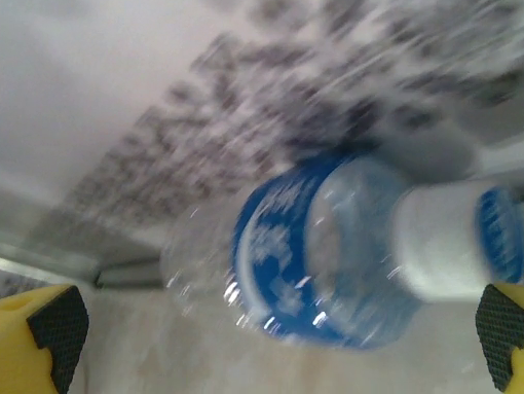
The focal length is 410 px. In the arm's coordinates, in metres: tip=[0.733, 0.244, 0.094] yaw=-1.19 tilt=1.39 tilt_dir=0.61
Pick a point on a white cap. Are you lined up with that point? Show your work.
White cap: at (457, 239)
Where the gripper would land if it went straight down: (463, 371)
Gap right in the image ≈ 0.030 m
Gap up in the image ≈ 0.016 m
Image right, in the arm's axes = (cos(yaw), sin(yaw)) = (cos(-1.19), sin(-1.19)) = (0.372, -0.928)
Image up, in the arm's axes = (-sin(yaw), cos(yaw)) = (0.928, 0.372)
Move = gap right × image right + gap up × image up = 0.030 × (0.372, -0.928) + 0.016 × (0.928, 0.372) = (0.026, -0.022) m
Target = tip + move = (0.733, 0.244) + (0.026, -0.022) = (0.759, 0.222) m
Distance to move = √(0.026² + (-0.022)²) = 0.034 m
Lined up (within 0.02 m)? 0.034 ≥ 0.02, so no
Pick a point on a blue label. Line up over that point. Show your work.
Blue label: at (274, 283)
Where the gripper would land if it went straight down: (463, 371)
Gap right in the image ≈ -0.022 m
Gap up in the image ≈ 0.021 m
Image right, in the arm's axes = (cos(yaw), sin(yaw)) = (cos(-1.19), sin(-1.19)) = (0.372, -0.928)
Image up, in the arm's axes = (-sin(yaw), cos(yaw)) = (0.928, 0.372)
Move = gap right × image right + gap up × image up = -0.022 × (0.372, -0.928) + 0.021 × (0.928, 0.372) = (0.011, 0.028) m
Target = tip + move = (0.733, 0.244) + (0.011, 0.028) = (0.744, 0.272) m
Distance to move = √(0.011² + 0.028²) = 0.030 m
Lined up to begin with (within 0.02 m)? 0.030 ≥ 0.02, so no
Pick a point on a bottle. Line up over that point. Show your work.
Bottle: at (297, 254)
Where the gripper would land if it went straight down: (463, 371)
Gap right in the image ≈ -0.009 m
Gap up in the image ≈ 0.023 m
Image right, in the arm's axes = (cos(yaw), sin(yaw)) = (cos(-1.19), sin(-1.19)) = (0.372, -0.928)
Image up, in the arm's axes = (-sin(yaw), cos(yaw)) = (0.928, 0.372)
Move = gap right × image right + gap up × image up = -0.009 × (0.372, -0.928) + 0.023 × (0.928, 0.372) = (0.018, 0.017) m
Target = tip + move = (0.733, 0.244) + (0.018, 0.017) = (0.751, 0.261) m
Distance to move = √(0.018² + 0.017²) = 0.025 m
Lined up to begin with (within 0.02 m)? 0.025 ≥ 0.02, so no
